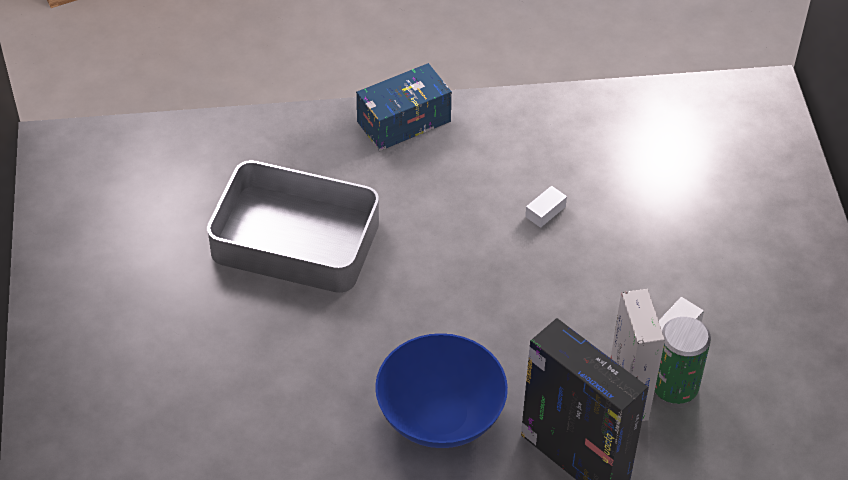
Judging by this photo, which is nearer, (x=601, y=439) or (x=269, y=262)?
(x=601, y=439)

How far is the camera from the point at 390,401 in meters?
2.312

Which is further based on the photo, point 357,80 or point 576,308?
point 357,80

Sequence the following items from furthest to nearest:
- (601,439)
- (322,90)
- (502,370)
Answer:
1. (322,90)
2. (502,370)
3. (601,439)

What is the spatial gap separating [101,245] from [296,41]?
1.274m

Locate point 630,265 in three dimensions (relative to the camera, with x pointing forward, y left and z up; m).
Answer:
(2.501, -0.305, -0.038)

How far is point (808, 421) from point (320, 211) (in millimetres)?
779

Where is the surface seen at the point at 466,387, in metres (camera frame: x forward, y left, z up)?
(2.348, -0.059, -0.205)

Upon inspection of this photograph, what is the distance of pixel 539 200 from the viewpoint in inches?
100.32

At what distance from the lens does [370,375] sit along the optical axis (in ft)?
7.781

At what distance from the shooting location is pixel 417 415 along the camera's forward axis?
2325mm

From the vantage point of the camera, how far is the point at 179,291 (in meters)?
2.463

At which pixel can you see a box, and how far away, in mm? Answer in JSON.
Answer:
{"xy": [639, 340], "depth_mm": 2181}

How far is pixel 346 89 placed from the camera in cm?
360.3

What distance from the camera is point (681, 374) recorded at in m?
2.286

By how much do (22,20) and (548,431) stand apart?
6.431ft

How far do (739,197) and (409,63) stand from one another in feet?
4.019

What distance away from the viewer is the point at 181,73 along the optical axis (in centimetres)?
362.9
